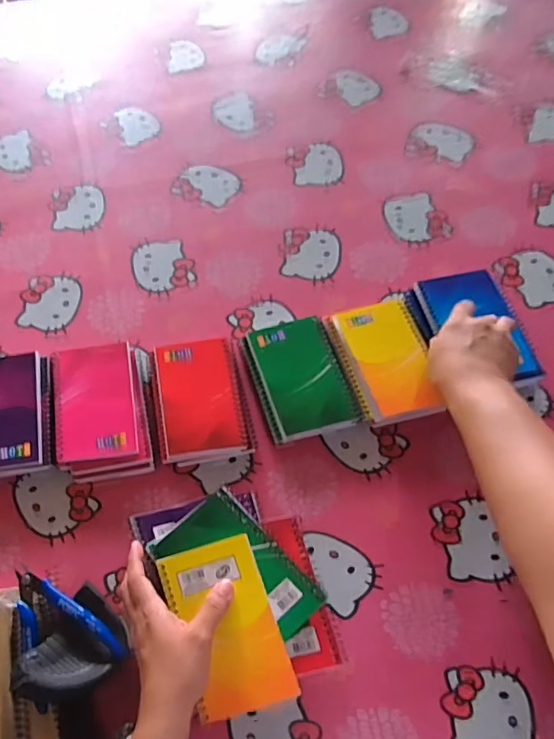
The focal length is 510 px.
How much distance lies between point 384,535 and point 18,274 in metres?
0.51

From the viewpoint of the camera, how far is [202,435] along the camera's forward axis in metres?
0.51

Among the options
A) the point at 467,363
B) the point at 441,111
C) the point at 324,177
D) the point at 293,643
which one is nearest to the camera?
the point at 293,643

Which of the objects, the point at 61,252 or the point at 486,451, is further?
the point at 61,252

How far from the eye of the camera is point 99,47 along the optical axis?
34.31 inches

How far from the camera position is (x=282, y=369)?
1.851 ft

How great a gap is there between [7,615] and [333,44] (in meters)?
0.93

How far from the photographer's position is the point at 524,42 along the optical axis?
95.8cm

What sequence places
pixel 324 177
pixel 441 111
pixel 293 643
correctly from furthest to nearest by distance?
pixel 441 111, pixel 324 177, pixel 293 643

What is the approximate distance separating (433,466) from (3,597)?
0.44 m

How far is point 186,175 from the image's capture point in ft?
2.40

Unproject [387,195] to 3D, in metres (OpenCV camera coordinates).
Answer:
(0.127, -0.208, 0.748)

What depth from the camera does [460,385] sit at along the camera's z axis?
0.48m

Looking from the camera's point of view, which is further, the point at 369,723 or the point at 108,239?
the point at 108,239

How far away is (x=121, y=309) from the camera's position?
0.60 metres

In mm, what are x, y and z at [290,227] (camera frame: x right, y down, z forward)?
(6, -166, 698)

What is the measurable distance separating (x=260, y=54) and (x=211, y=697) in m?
0.89

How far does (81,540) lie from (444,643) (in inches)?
13.52

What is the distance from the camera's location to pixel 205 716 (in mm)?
352

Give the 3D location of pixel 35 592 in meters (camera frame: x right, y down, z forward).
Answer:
(-0.212, 0.197, 0.392)

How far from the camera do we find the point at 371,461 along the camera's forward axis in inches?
21.14

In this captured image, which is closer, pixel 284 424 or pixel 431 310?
pixel 284 424

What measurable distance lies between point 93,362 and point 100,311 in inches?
3.45
